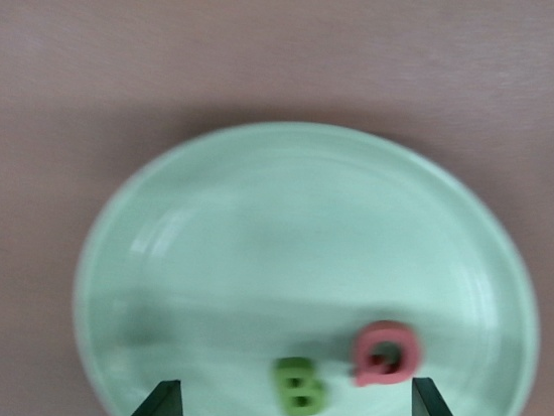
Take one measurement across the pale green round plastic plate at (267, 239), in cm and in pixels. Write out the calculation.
Real size ~ 19.0 cm
Edge pixels: (75, 303), (533, 303)
Apparent size = 533 - 75 = 458 px
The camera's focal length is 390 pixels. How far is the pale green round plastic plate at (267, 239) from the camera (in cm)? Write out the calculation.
Distance from the camera = focal length * real size / apparent size = 390 * 19.0 / 458 = 16.2 cm
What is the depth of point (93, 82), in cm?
16.6
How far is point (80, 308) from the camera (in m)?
0.17
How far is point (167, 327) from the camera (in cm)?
19.5
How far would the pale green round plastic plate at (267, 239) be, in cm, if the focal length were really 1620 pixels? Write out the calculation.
Distance from the camera = focal length * real size / apparent size = 1620 * 19.0 / 458 = 67.2 cm
